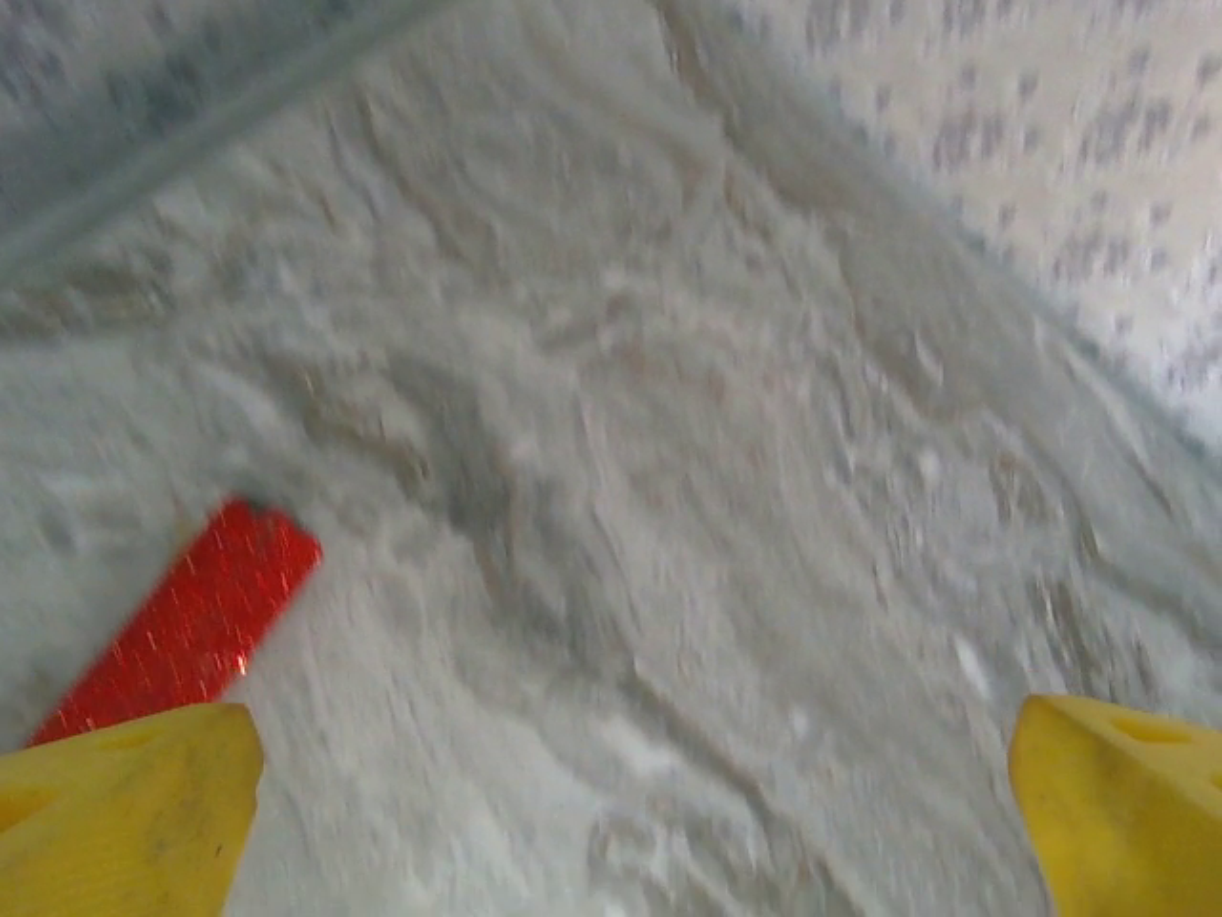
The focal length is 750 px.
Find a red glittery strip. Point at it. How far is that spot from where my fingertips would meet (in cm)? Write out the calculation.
Where the fingertips would meet: pixel (630, 741), depth ≈ 9.3 cm
Red glittery strip: pixel (182, 621), depth ≈ 23.2 cm
Ahead = object depth − fingertip depth = 23.2 − 9.3 = 13.9 cm
Right of the fingertips ≈ -13.8 cm
Down from the fingertips ≈ 1.6 cm
Distance = √(ahead² + right² + down²) = √(13.9² + (-13.8)² + 1.6²) = 19.7 cm
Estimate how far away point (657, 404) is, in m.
0.368
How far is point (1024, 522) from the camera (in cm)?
44.1
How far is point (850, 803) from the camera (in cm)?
34.0
